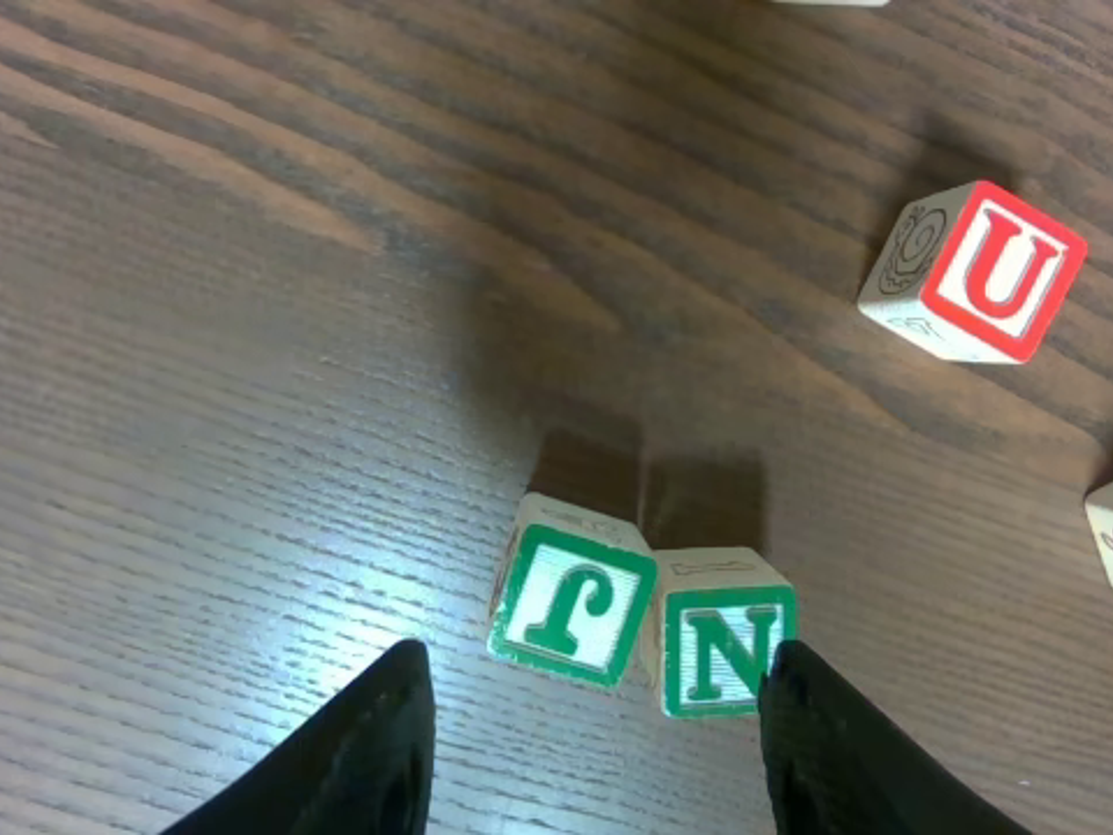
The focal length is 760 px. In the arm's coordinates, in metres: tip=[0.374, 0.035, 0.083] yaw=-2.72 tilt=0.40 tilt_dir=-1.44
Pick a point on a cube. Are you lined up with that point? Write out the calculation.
Cube: pixel (573, 587)
Where the gripper would land: (550, 560)
Offset right in the picture ~ 0.005 m
Offset up in the picture ~ -0.007 m
Picture right, in the arm's axes = (cos(yaw), sin(yaw)) = (cos(-2.72), sin(-2.72)) = (-0.912, -0.409)
Picture up, in the arm's axes = (-sin(yaw), cos(yaw)) = (0.409, -0.912)
Move = offset right * picture right + offset up * picture up = 0.005 * (-0.912, -0.409) + (-0.007) * (0.409, -0.912) = (-0.007, 0.004) m
Goal = tip + move = (0.374, 0.035) + (-0.007, 0.004) = (0.367, 0.039) m
Length of the move = sqrt((-0.007)**2 + 0.004**2) = 0.008 m
Lined up (within 0.02 m)? 0.008 < 0.02, so yes
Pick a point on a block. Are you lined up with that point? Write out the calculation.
Block: pixel (975, 270)
Where the gripper would land: (550, 560)
Offset right in the picture ~ 0.090 m
Offset up in the picture ~ 0.062 m
Picture right, in the arm's axes = (cos(yaw), sin(yaw)) = (cos(-2.72), sin(-2.72)) = (-0.912, -0.409)
Picture up, in the arm's axes = (-sin(yaw), cos(yaw)) = (0.409, -0.912)
Move = offset right * picture right + offset up * picture up = 0.090 * (-0.912, -0.409) + 0.062 * (0.409, -0.912) = (-0.057, -0.093) m
Goal = tip + move = (0.374, 0.035) + (-0.057, -0.093) = (0.317, -0.058) m
Length of the move = sqrt((-0.057)**2 + (-0.093)**2) = 0.109 m
Lined up (within 0.02 m)? 0.109 >= 0.02, so no
